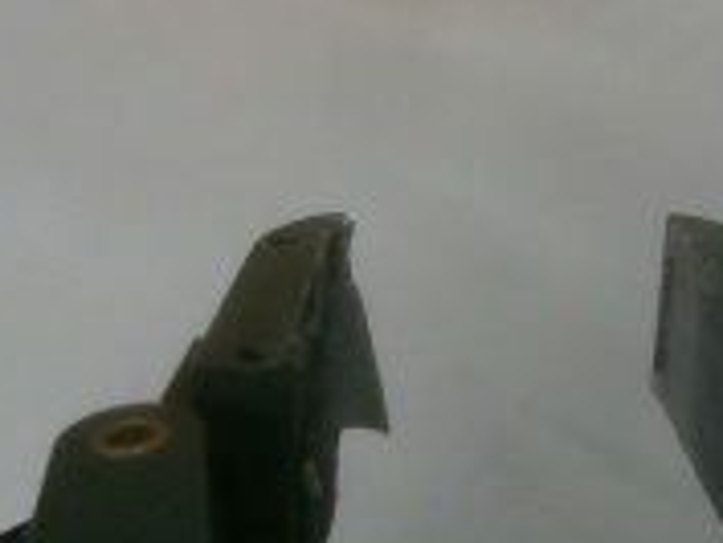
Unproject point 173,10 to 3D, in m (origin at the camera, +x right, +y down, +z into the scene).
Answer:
(-0.038, -0.053, 0.180)

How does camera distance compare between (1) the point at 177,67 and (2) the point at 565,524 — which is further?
(1) the point at 177,67

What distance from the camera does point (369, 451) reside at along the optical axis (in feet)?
0.480

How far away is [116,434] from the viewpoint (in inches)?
2.79

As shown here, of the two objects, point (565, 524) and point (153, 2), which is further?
point (153, 2)

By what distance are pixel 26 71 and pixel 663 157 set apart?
0.125 metres

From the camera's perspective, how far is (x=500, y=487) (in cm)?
14.1

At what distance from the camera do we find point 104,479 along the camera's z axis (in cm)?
6.6

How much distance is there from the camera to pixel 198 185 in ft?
0.546

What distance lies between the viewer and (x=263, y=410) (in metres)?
0.073

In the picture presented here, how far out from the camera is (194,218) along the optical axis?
0.164 meters

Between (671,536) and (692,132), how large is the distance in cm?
7.1

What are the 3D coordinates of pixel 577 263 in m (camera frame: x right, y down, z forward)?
(0.038, -0.002, 0.152)

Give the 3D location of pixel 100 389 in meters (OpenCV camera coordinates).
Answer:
(-0.044, 0.020, 0.156)

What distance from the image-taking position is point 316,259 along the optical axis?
0.300 feet

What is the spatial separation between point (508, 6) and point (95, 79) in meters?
0.083

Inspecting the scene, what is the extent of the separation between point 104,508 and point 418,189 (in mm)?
106

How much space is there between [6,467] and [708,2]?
0.153 meters

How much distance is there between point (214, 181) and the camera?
166 millimetres
